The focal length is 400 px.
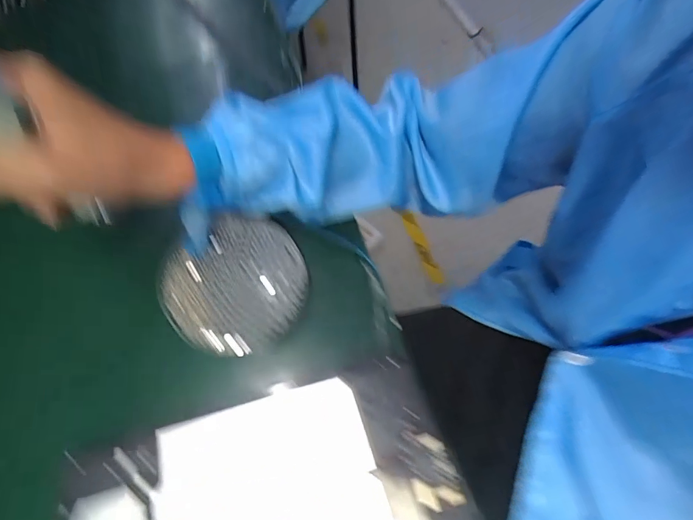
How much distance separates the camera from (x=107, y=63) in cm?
83.2

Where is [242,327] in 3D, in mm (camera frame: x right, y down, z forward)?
(-84, 55, 321)

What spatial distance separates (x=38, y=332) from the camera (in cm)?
41.5

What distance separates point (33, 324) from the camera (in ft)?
1.352

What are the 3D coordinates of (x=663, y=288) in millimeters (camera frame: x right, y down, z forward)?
(196, 18, 250)

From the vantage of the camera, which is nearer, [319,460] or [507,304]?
[319,460]

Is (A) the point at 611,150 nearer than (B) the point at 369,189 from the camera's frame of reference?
Yes

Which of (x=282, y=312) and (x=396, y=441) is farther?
(x=282, y=312)

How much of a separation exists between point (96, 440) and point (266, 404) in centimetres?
28.1

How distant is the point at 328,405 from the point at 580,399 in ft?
0.761

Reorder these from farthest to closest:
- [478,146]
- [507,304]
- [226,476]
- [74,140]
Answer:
[507,304] > [478,146] > [226,476] > [74,140]

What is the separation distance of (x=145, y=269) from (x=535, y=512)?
0.454 m

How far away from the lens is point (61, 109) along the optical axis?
22.9 cm

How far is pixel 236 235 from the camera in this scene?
347 millimetres

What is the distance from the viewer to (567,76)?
0.277 m

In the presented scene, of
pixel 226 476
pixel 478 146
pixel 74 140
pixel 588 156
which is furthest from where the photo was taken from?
pixel 478 146

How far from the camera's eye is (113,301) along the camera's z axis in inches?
17.12

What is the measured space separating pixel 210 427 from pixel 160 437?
33 millimetres

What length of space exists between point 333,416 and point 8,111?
256 millimetres

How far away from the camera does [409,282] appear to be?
115.1cm

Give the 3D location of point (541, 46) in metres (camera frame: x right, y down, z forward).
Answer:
(0.139, -0.152, 0.286)

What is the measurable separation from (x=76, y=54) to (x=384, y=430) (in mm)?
948

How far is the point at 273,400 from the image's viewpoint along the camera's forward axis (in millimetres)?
280
